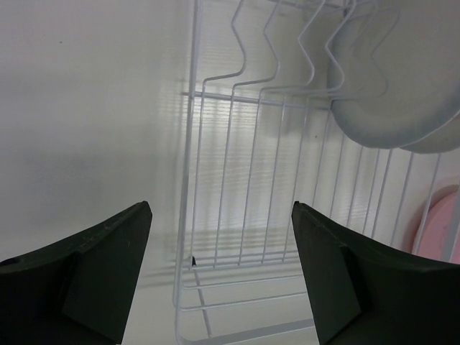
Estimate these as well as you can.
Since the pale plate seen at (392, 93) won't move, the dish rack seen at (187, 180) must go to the right in the image to meet it.
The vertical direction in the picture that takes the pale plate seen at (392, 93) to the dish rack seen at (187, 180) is down.
